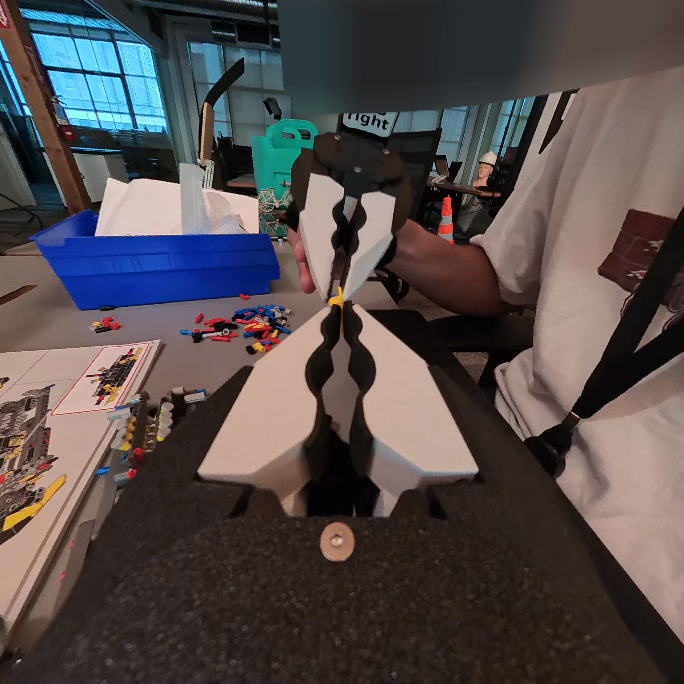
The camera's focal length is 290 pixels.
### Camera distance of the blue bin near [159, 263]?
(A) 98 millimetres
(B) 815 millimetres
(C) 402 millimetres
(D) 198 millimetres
(C)

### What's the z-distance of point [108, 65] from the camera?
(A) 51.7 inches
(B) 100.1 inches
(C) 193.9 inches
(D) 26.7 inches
(C)

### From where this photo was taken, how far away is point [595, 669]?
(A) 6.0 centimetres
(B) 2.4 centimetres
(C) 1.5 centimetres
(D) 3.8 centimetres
(D)

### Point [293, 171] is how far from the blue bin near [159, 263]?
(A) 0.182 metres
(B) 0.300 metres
(B)

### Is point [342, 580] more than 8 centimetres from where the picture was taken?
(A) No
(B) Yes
(A)

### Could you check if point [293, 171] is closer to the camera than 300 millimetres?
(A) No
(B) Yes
(B)

